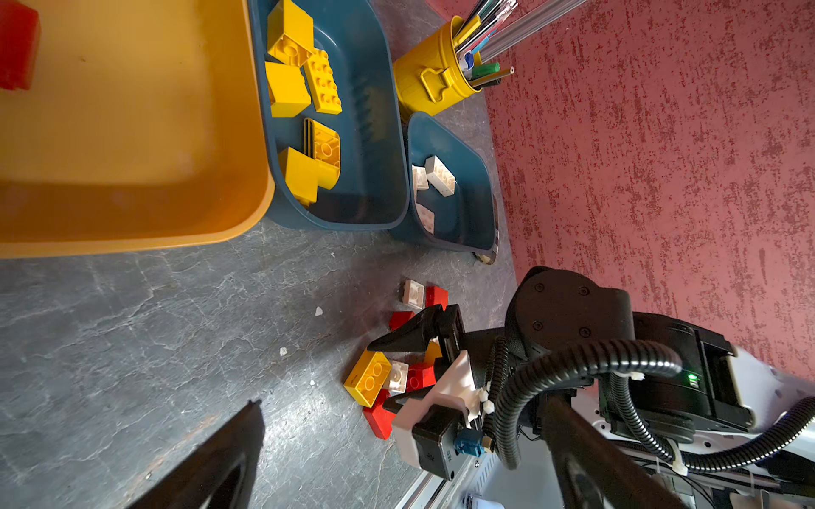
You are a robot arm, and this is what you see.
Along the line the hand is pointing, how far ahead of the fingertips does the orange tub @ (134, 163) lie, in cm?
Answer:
14.1 cm
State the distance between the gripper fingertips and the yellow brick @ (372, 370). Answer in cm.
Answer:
23.1 cm
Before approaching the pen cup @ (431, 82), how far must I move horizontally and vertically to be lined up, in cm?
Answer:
4.2 cm right and 10.7 cm up
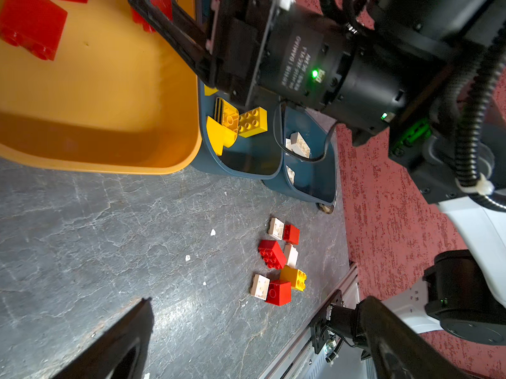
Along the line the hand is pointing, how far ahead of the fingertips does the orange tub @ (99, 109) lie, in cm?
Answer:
15.7 cm
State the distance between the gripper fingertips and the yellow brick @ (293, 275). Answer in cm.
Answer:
34.1 cm
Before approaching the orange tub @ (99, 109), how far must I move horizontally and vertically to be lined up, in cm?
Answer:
15.1 cm left and 5.9 cm up
